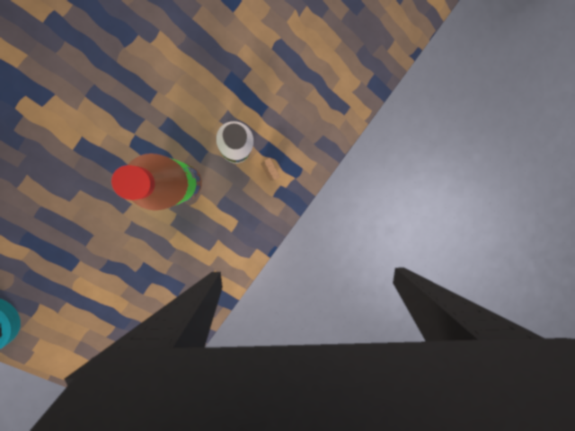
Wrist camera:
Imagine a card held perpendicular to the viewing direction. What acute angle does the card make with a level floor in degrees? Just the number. 14
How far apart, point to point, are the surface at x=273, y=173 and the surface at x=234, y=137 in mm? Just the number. 91
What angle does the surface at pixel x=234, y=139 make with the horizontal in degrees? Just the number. 0
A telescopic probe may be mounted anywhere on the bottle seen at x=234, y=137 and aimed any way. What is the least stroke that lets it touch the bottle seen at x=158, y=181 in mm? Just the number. 49
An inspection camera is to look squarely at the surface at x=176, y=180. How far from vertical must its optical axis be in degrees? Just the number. 65
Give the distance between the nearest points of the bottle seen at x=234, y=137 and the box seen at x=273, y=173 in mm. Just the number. 24
